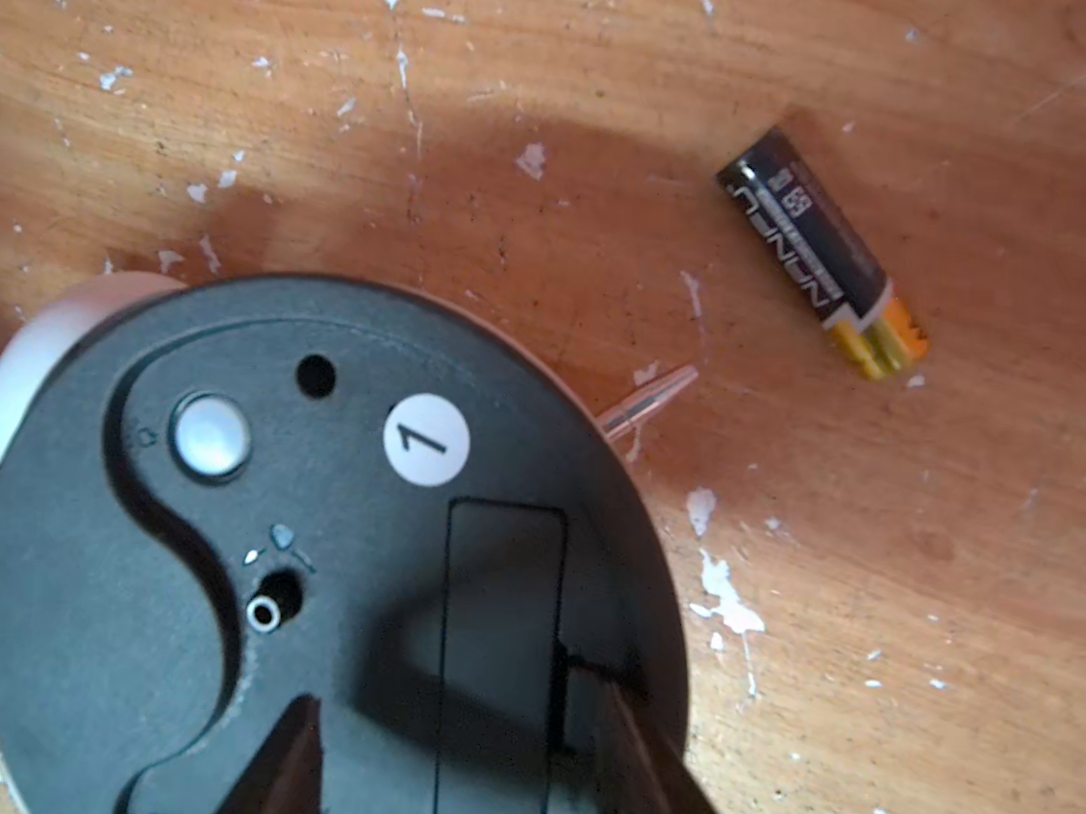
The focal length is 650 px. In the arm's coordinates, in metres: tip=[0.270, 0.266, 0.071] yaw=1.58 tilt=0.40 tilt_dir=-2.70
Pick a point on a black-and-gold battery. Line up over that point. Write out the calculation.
Black-and-gold battery: at (771, 185)
Where the gripper would land: (476, 710)
Gap right in the image ≈ 0.048 m
Gap up in the image ≈ 0.080 m
Image right, in the arm's axes = (cos(yaw), sin(yaw)) = (cos(1.58), sin(1.58)) = (-0.009, 1.000)
Image up, in the arm's axes = (-sin(yaw), cos(yaw)) = (-1.000, -0.009)
Move = gap right × image right + gap up × image up = 0.048 × (-0.009, 1.000) + 0.080 × (-1.000, -0.009) = (-0.080, 0.047) m
Goal = tip + move = (0.270, 0.266) + (-0.080, 0.047) = (0.190, 0.313) m
Length of the move = √((-0.080)² + 0.047²) = 0.093 m
Already lined up (within 0.02 m)? 0.093 ≥ 0.02, so no
